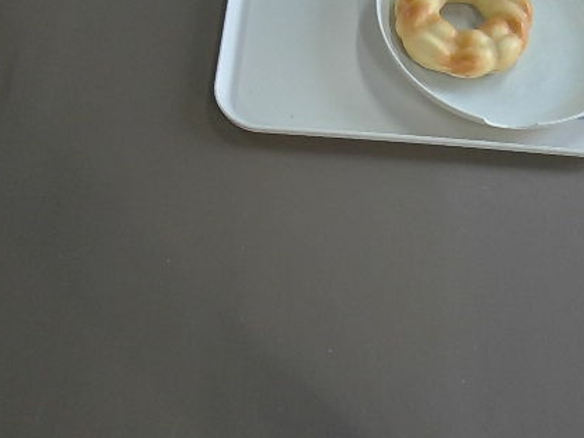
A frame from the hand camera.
Between point (390, 109) and point (163, 391), the lens is nearest to point (163, 391).
Taking depth into account, point (189, 121) and point (163, 391) are 19 cm apart.
Of point (189, 121) and point (195, 339), the more remote from the camera is point (189, 121).
